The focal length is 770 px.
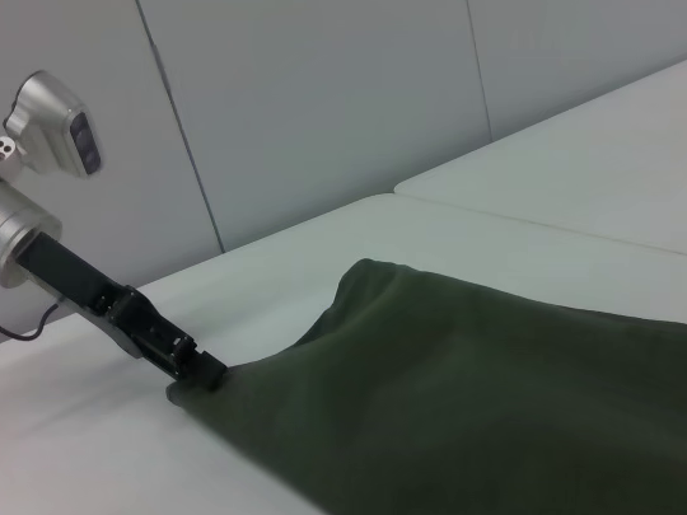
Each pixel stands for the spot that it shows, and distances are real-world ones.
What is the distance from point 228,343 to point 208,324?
0.06 meters

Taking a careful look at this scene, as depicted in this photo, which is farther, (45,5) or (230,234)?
(230,234)

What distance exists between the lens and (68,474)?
0.50 m

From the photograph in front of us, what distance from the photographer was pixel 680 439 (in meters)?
0.36

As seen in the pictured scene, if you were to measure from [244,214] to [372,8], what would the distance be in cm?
28.1

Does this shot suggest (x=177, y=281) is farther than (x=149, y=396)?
Yes

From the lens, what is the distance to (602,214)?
2.172ft

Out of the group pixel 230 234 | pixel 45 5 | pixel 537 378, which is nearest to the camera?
pixel 537 378

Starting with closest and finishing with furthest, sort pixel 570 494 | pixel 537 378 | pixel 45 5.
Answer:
pixel 570 494, pixel 537 378, pixel 45 5

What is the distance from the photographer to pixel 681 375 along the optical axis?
408mm

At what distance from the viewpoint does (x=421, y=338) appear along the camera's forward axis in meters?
0.51

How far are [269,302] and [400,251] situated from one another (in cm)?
13.1

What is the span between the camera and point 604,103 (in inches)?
40.21

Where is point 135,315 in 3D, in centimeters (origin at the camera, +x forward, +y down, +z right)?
(55.4, 4.2, -14.9)

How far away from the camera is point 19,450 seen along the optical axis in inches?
21.49

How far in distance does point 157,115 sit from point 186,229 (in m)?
0.13

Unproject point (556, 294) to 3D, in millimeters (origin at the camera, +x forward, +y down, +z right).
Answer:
(546, 26, 151)

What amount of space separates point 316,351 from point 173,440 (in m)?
0.11

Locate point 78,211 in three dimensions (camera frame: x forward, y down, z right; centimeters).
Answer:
(80.2, -4.7, -27.2)

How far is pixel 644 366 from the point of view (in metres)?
0.42

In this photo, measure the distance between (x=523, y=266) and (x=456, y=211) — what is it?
183 mm

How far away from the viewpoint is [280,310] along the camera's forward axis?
65.8 centimetres

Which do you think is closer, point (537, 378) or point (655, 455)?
point (655, 455)
